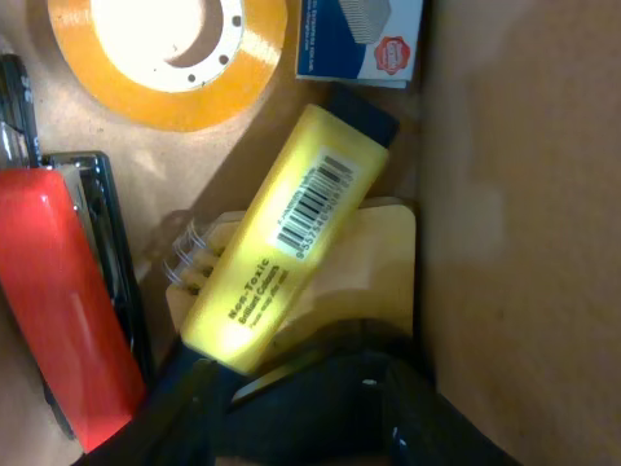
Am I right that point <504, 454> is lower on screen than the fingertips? Yes
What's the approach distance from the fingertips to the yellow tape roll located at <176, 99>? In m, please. About 0.043 meters
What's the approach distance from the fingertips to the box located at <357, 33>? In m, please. About 0.045 meters
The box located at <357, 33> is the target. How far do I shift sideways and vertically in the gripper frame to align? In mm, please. 15 millimeters to the right, then 71 millimeters up
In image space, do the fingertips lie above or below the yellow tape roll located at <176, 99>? Below
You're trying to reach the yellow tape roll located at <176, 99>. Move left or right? Left
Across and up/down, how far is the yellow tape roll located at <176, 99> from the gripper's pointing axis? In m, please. 0.031 meters to the left, then 0.056 meters up
